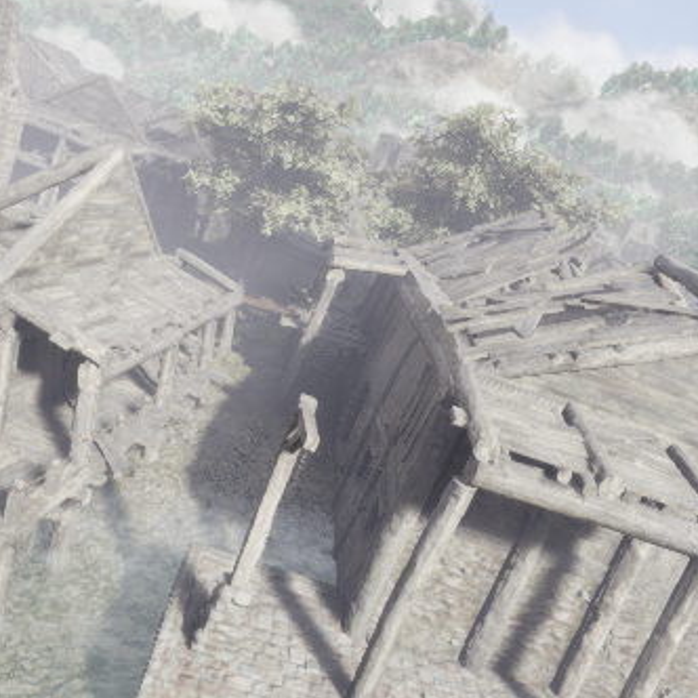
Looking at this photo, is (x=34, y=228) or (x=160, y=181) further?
(x=160, y=181)

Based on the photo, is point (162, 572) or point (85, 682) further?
point (162, 572)

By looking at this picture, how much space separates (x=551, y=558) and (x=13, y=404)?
1199 centimetres

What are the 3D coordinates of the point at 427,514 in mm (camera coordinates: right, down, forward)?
(1536, 3252, 13332)

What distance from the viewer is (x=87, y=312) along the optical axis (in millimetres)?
14792

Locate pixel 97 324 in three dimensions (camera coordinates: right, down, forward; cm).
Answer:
(-553, -53, 1461)

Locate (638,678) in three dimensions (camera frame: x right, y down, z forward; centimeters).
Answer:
(505, 576, 1196)

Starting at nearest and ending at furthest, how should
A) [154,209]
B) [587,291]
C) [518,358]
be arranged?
1. [518,358]
2. [587,291]
3. [154,209]

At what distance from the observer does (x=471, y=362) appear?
1306cm

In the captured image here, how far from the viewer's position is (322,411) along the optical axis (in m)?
23.3

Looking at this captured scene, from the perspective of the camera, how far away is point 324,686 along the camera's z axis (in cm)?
1191

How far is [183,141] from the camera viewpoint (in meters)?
55.2

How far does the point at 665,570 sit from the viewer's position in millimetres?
14026

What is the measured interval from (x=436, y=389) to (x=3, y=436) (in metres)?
9.15

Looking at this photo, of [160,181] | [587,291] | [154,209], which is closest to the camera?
[587,291]

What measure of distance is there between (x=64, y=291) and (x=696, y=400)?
44.4ft

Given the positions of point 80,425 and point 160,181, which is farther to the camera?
point 160,181

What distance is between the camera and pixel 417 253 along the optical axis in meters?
25.2

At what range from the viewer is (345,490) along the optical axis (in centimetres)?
1784

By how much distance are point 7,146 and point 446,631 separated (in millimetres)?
30608

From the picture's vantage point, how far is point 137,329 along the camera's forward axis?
51.0 ft

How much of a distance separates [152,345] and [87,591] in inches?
223

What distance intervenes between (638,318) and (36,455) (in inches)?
495
